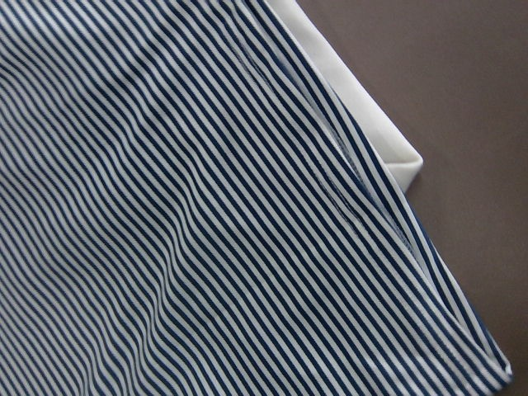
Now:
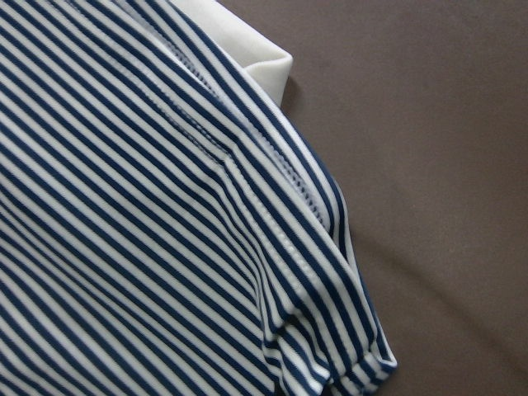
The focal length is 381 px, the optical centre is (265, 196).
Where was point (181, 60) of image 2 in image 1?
[340, 143]
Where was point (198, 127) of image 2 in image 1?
[343, 197]
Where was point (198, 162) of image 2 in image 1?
[337, 223]
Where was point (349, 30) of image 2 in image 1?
[475, 141]
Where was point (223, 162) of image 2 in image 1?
[356, 227]
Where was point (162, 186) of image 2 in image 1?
[308, 232]
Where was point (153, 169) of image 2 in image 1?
[303, 218]
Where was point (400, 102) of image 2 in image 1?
[501, 207]
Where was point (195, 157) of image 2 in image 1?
[336, 218]
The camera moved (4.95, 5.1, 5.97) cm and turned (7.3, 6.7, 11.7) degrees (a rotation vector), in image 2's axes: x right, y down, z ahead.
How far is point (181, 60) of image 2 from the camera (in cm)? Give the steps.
Match in image 1: (340, 143)
Lens distortion: small
With the camera's turn undone = (340, 143) rotated by (-7.3, -6.7, -11.7) degrees = (287, 183)
Parallax in y = 183 - 60 = 123 px
Pixels from centre = 183 - 196 = -13 px
Depth = (focal length * move down - pixels from centre * move ahead) / parallax = (381 * 5.1 - (-13) * 5.97) / 123 = (1943.1 - (-77.61)) / 123 = 2020.71 / 123 = 16.4 cm
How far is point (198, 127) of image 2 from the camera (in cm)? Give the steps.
Match in image 1: (343, 197)
Lens distortion: small
With the camera's turn undone = (343, 197) rotated by (-7.3, -6.7, -11.7) degrees = (302, 234)
Parallax in y = 234 - 127 = 107 px
Pixels from centre = 234 - 196 = 38 px
Depth = (focal length * move down - pixels from centre * move ahead) / parallax = (381 * 5.1 - 38 * 5.97) / 107 = (1943.1 - 226.86) / 107 = 1716.24 / 107 = 16.0 cm
